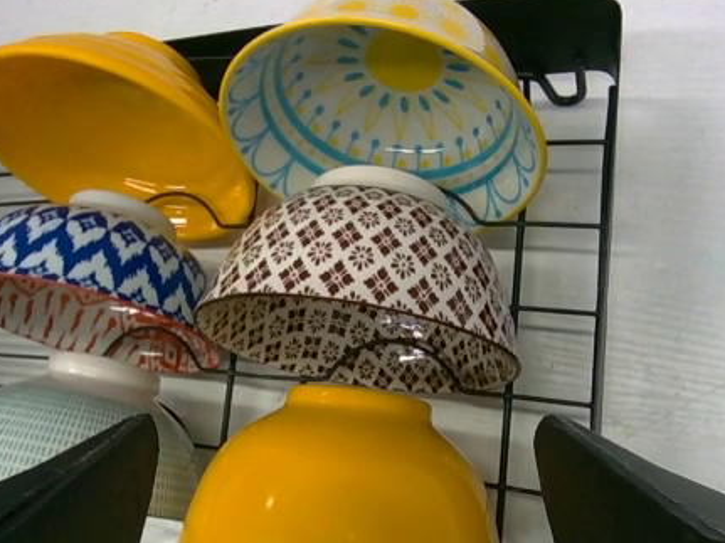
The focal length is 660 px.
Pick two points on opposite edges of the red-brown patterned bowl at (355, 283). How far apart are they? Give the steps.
Actual size ≈ 8.7 cm
Edge pixels: (230, 255), (502, 296)
Size in pixels = √((502 - 230)² + (296 - 255)²) = 275 px
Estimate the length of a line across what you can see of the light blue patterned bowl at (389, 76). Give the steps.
Actual size ≈ 10.6 cm
Edge pixels: (227, 73), (538, 123)
Size in pixels = √((538 - 227)² + (123 - 73)²) = 315 px
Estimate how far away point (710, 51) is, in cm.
27.3
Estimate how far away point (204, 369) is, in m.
0.31
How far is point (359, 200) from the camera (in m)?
0.20
